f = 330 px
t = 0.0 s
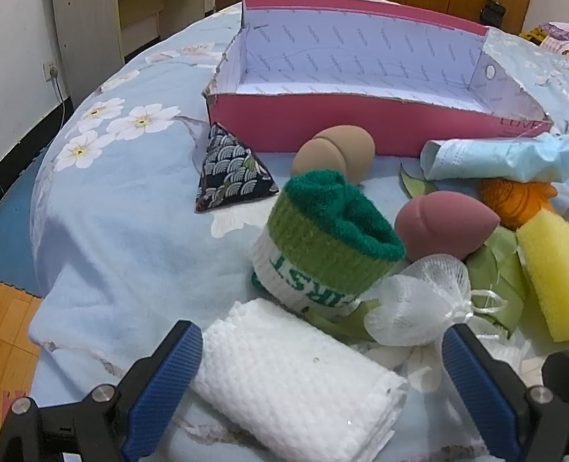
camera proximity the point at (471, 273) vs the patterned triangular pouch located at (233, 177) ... the point at (471, 273)
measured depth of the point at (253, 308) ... 13cm
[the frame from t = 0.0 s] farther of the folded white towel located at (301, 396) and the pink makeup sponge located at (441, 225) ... the pink makeup sponge
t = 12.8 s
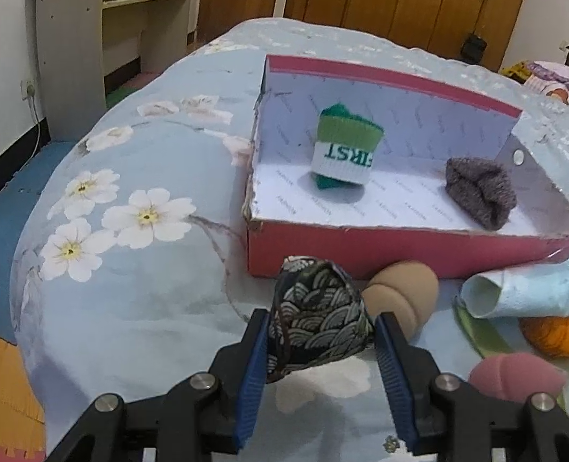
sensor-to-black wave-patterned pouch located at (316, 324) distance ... 10cm
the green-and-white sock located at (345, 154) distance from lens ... 24cm
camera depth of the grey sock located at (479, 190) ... 24cm
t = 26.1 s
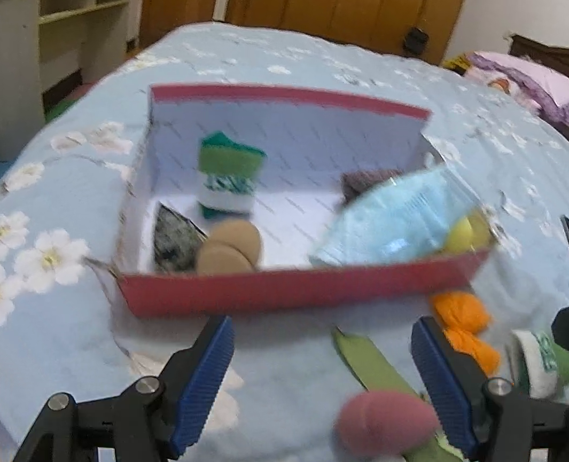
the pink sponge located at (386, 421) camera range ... 13cm
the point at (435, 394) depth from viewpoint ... 8cm
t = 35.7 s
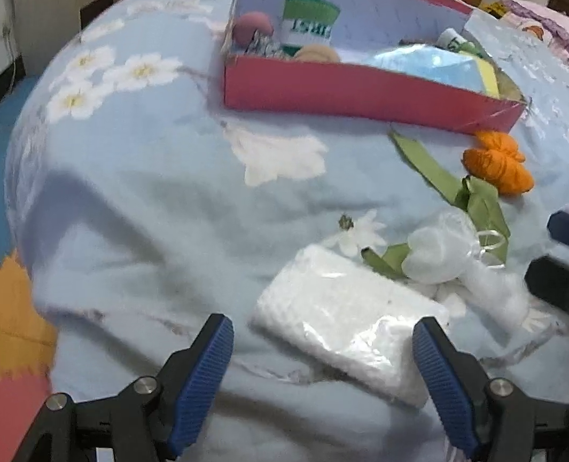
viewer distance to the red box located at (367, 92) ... 22cm
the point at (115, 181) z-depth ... 17cm
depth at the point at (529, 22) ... 104cm
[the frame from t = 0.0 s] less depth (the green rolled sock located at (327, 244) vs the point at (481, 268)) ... the green rolled sock located at (327, 244)
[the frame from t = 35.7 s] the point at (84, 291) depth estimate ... 14cm
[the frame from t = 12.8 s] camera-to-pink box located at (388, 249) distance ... 18cm
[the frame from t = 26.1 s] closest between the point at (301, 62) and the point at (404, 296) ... the point at (404, 296)
